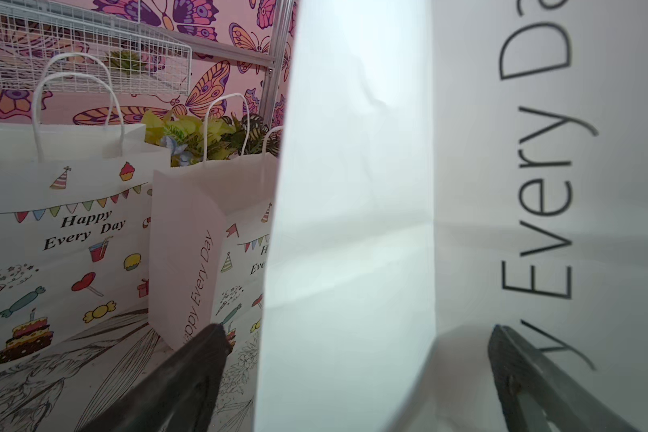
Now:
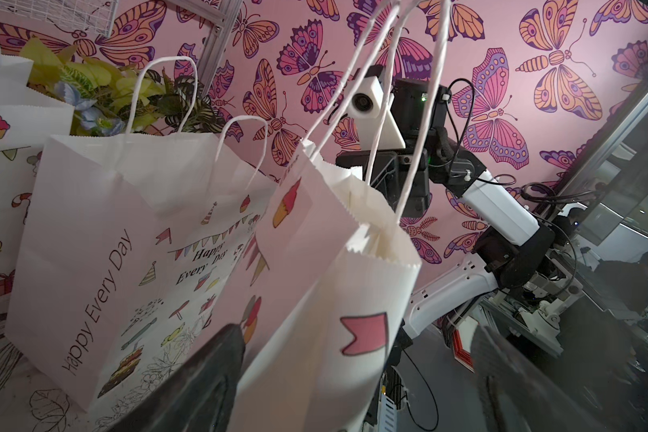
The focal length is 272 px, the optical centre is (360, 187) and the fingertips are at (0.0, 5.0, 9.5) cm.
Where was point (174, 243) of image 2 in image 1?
[242, 236]
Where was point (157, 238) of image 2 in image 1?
[227, 232]
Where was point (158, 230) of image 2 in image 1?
[227, 225]
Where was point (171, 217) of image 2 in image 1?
[235, 215]
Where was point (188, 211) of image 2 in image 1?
[249, 210]
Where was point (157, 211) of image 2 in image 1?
[225, 211]
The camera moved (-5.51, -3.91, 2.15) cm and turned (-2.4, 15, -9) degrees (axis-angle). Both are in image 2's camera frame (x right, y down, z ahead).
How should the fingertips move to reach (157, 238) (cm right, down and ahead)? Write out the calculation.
In image 1: (227, 232)
Lens distortion: small
With the camera's turn undone = (227, 232) rotated by (2.4, -15, 9) degrees = (118, 196)
Parallax in y = 196 - 238 = -42 px
Pixels from centre = 196 - 187 = 9 px
Depth = (focal length * move down - pixels from centre * move ahead) / parallax = (272 * (-3.91) - 9 * 2.15) / (-42) = (-1063.52 - 19.35) / (-42) = -1082.87 / (-42) = 25.8 cm
Right of the camera ~ -19.2 cm
Down from the camera ~ 4.6 cm
Offset = (right, down, depth) - fingertips = (-19.2, 4.6, 25.8) - (0.0, 5.0, 9.5) = (-19.2, -0.4, 16.3) cm
Is that point where the fingertips would close? no
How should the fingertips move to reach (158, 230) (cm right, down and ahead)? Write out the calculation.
In image 1: (227, 225)
Lens distortion: small
With the camera's turn undone = (227, 225) rotated by (2.4, -15, 9) degrees = (119, 188)
Parallax in y = 188 - 230 = -42 px
Pixels from centre = 188 - 187 = 1 px
Depth = (focal length * move down - pixels from centre * move ahead) / parallax = (272 * (-3.91) - 1 * 2.15) / (-42) = (-1063.52 - 2.15) / (-42) = -1065.67 / (-42) = 25.4 cm
Right of the camera ~ -18.8 cm
Down from the camera ~ 3.8 cm
Offset = (right, down, depth) - fingertips = (-18.8, 3.8, 25.4) - (0.0, 5.0, 9.5) = (-18.8, -1.2, 15.9) cm
Is that point where the fingertips would close? no
